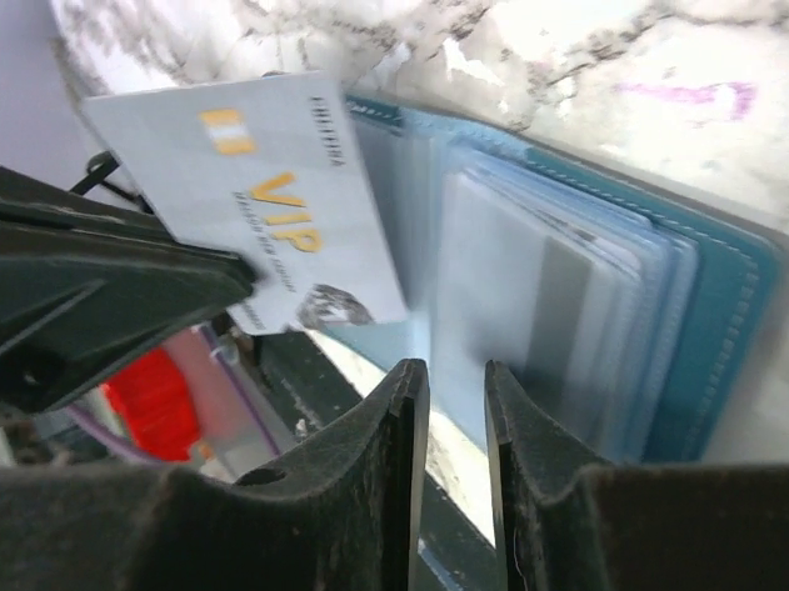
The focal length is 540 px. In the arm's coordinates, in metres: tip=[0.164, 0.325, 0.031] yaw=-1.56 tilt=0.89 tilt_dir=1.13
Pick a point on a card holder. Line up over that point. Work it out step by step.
Card holder: pixel (719, 278)
Spot straight below the gripper: (478, 359)
Offset right in the image ≈ 0.059 m
Offset up in the image ≈ 0.046 m
Image right, in the arm's axes = (cos(yaw), sin(yaw)) = (cos(-1.56), sin(-1.56)) = (0.011, -1.000)
Image up, in the arm's axes = (-sin(yaw), cos(yaw)) = (1.000, 0.011)
Move = offset right * image right + offset up * image up = 0.059 * (0.011, -1.000) + 0.046 * (1.000, 0.011) = (0.047, -0.058) m
New position = tip + move = (0.164, 0.325) + (0.047, -0.058) = (0.211, 0.267) m
Length of the move = sqrt(0.047^2 + (-0.058)^2) = 0.075 m
Lined up before moving (within 0.02 m)? 0.075 >= 0.02, so no
